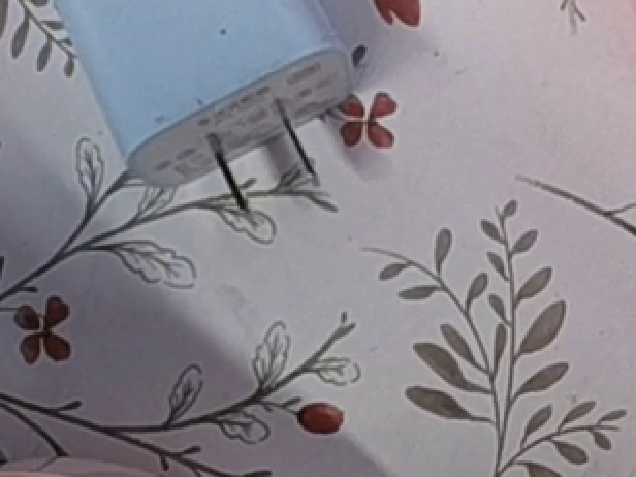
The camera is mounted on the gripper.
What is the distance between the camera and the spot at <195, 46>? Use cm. That's 11.0 cm.
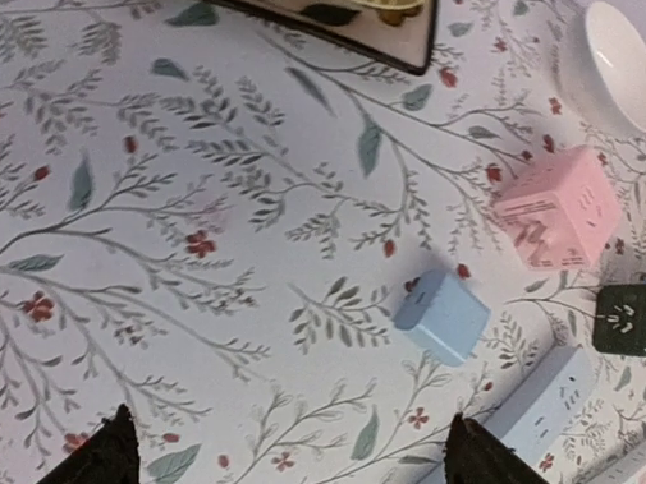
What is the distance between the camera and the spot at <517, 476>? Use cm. That's 6.8 cm.
